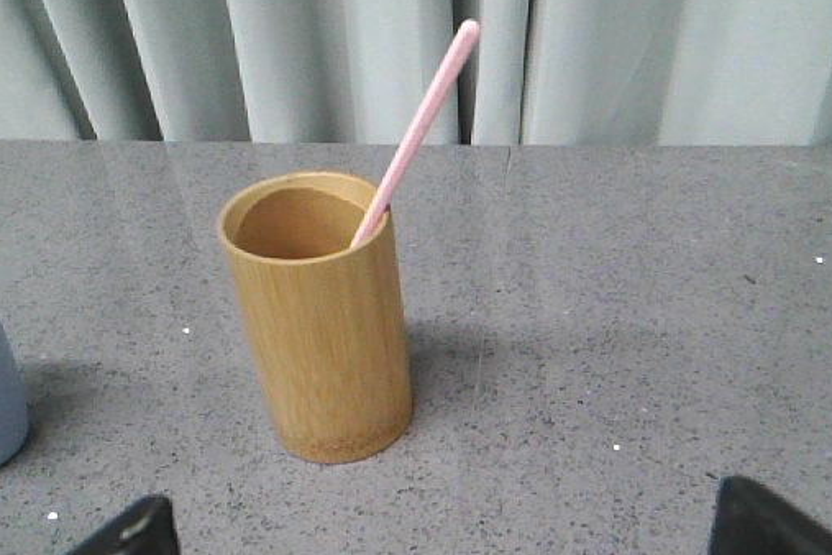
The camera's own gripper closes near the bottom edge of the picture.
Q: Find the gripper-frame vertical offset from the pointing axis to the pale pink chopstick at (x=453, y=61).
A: up by 56 mm
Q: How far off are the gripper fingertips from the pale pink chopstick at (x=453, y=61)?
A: 245 mm
